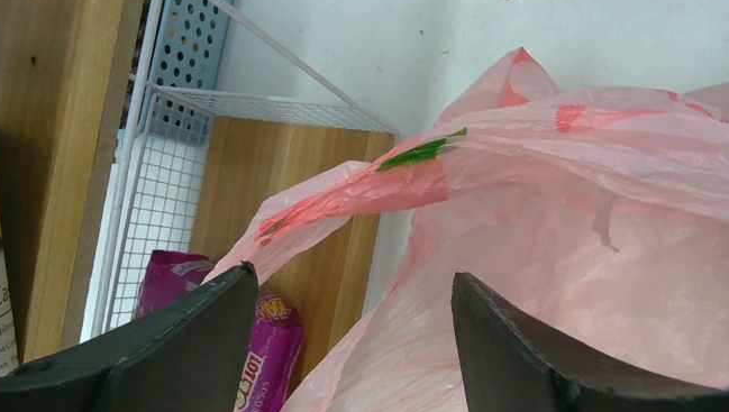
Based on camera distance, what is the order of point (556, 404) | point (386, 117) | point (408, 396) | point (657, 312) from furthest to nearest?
point (386, 117)
point (657, 312)
point (408, 396)
point (556, 404)

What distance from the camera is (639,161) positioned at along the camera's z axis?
0.373 feet

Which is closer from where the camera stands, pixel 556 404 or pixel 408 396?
pixel 556 404

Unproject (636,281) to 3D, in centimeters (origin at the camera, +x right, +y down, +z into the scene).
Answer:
(18.3, 5.1, 32.1)

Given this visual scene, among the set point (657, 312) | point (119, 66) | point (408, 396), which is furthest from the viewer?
point (657, 312)

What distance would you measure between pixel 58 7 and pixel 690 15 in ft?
1.218

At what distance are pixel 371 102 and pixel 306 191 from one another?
0.270 meters

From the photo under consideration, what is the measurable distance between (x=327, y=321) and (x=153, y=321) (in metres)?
0.312

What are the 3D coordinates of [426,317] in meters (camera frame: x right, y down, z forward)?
(0.033, 0.059, 0.253)

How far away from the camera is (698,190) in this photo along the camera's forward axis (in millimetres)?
109

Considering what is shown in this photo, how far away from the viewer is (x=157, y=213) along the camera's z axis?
456mm

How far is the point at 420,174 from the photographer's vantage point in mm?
145

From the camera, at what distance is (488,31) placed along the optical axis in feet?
1.268

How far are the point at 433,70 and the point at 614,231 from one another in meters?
0.187

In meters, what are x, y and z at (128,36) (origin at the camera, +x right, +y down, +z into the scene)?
(-0.090, -0.065, 0.188)

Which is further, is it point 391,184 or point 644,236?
point 644,236

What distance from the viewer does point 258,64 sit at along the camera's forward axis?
1.566ft

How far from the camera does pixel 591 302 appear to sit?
0.331 metres

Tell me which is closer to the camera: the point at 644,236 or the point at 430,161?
the point at 430,161

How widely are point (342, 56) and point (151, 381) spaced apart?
0.395 metres

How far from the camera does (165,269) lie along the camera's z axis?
1.300 ft

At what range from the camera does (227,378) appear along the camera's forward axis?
122 millimetres

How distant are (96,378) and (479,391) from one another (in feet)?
0.261
